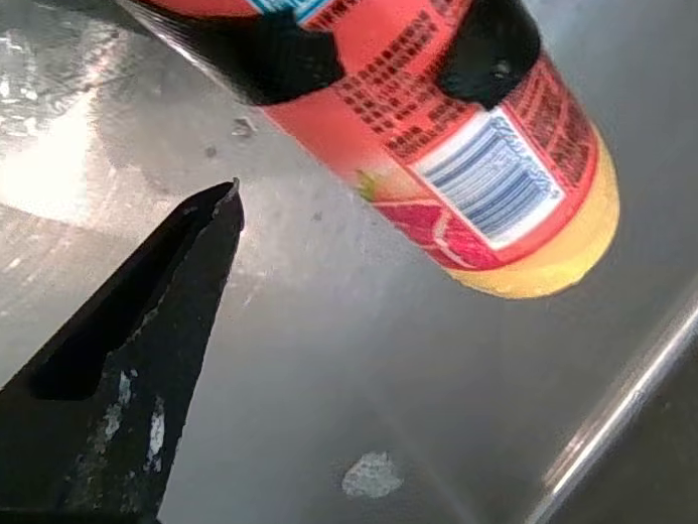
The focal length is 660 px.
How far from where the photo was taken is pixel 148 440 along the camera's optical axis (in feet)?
0.291

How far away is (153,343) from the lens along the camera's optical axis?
91 mm

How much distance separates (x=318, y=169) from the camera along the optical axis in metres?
0.177

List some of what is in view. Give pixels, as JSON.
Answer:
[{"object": "bottle", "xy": [386, 48]}]

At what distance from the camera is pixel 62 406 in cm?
7.8

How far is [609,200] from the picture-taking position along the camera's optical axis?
0.154m

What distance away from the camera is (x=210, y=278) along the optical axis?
0.112 m

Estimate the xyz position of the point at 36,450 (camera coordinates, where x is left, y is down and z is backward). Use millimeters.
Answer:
(32, 20, -73)

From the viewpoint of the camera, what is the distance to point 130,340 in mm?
85

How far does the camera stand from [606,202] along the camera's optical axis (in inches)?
6.04
